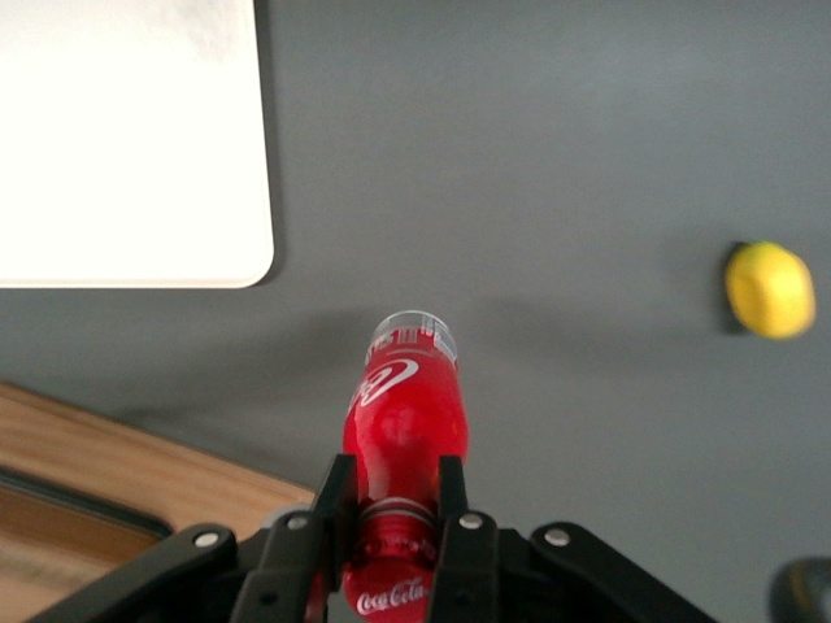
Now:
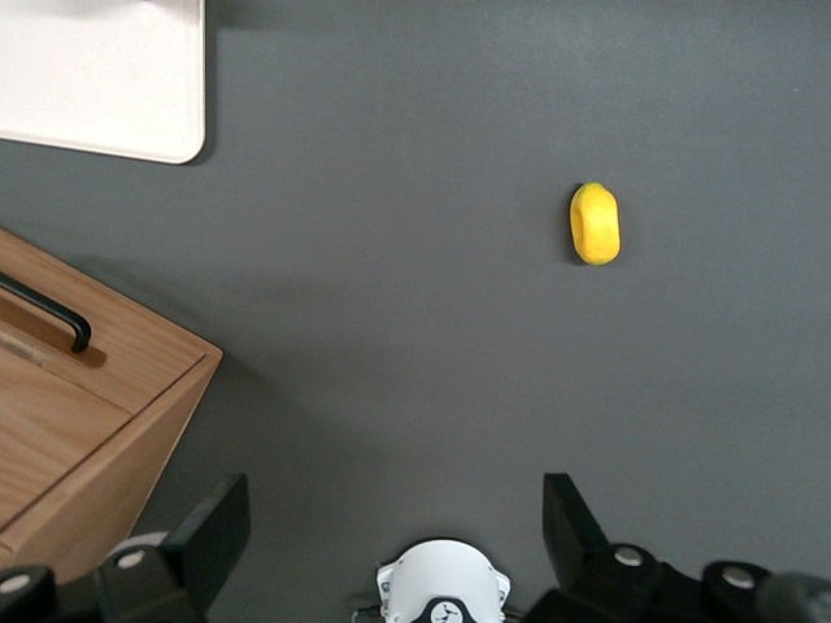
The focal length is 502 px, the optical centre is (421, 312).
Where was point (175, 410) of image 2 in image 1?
hidden
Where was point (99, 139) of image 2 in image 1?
[139, 269]
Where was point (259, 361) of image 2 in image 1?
hidden
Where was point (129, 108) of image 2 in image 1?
[174, 227]
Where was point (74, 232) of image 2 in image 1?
[119, 383]
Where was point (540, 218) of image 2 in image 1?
[692, 288]
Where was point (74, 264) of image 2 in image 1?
[122, 419]
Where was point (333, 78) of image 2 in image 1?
[430, 157]
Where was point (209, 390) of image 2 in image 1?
hidden
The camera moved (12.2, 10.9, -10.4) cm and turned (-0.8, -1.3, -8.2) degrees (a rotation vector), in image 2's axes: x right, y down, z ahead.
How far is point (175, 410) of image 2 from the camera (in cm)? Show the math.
Match in image 1: hidden, so can't triangulate
Estimated depth ~ 51.5 cm
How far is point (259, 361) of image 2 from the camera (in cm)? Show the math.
Match in image 1: hidden, so can't triangulate
Estimated depth ~ 60.5 cm
